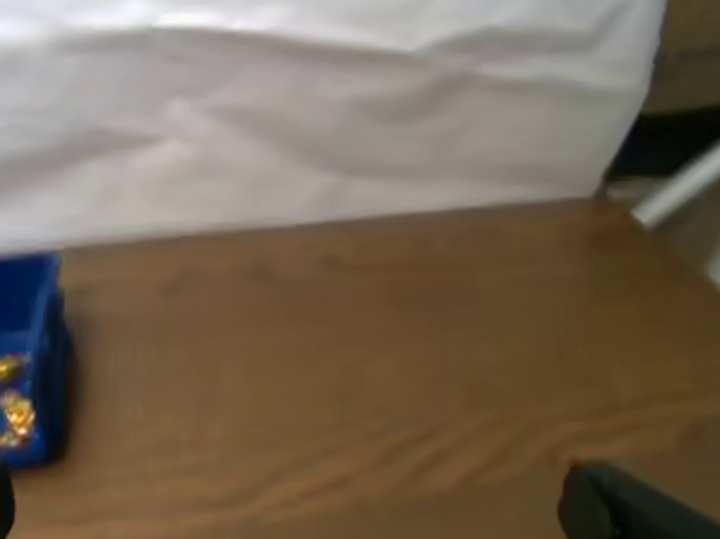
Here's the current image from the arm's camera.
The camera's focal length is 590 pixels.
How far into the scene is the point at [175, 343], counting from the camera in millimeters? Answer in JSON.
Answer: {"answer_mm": 502}
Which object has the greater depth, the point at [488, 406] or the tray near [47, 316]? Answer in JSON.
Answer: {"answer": "point at [488, 406]"}
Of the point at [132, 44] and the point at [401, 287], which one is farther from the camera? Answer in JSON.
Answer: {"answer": "point at [401, 287]"}
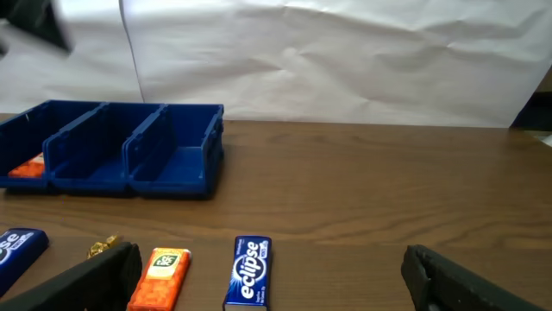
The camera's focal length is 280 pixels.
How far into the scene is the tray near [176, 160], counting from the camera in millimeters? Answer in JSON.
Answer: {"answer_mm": 461}
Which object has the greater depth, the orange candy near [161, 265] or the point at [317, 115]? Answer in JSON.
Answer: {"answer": "point at [317, 115]"}
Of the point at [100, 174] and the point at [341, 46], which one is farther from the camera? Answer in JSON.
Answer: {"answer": "point at [341, 46]"}
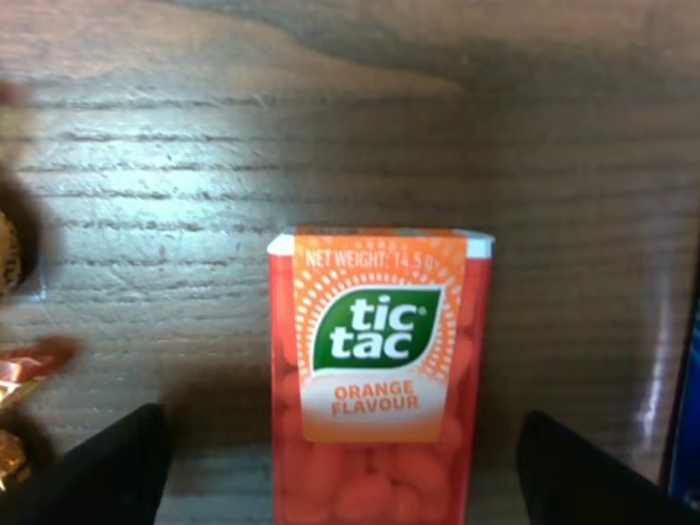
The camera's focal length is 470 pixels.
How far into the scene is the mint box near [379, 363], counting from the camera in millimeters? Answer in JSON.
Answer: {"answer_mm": 79}
